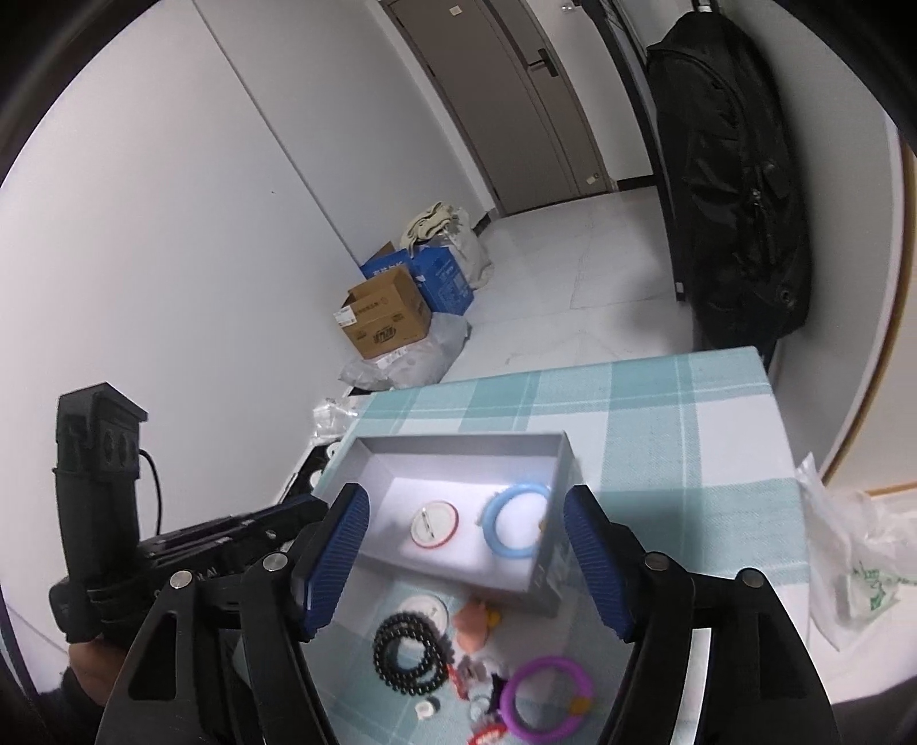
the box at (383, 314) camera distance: 44.1 inches
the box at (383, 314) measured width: 11.6 inches
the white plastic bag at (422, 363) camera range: 44.2 inches
